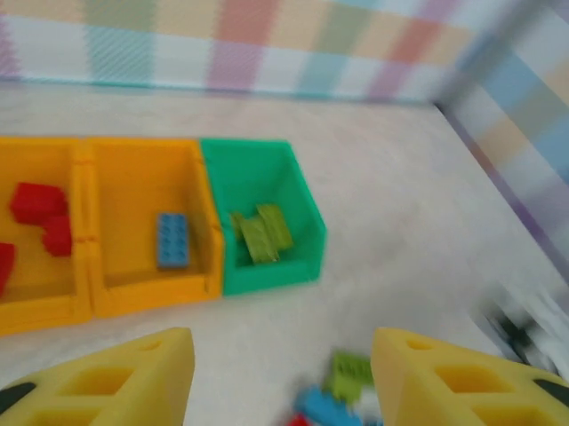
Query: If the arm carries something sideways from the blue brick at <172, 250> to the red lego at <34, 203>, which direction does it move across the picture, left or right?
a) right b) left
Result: b)
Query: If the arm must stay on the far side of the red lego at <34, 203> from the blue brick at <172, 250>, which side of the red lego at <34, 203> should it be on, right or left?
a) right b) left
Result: b)
